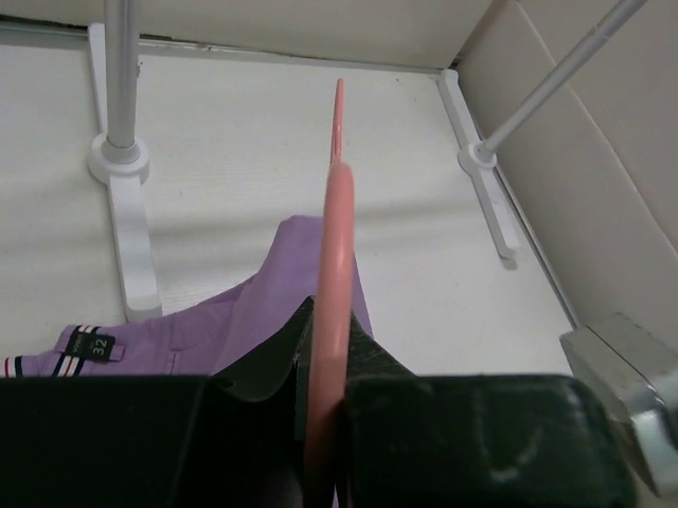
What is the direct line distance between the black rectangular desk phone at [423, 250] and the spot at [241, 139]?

The camera can't see the black rectangular desk phone from here.

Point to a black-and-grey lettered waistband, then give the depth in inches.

There isn't a black-and-grey lettered waistband in this view.

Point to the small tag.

[96, 343]

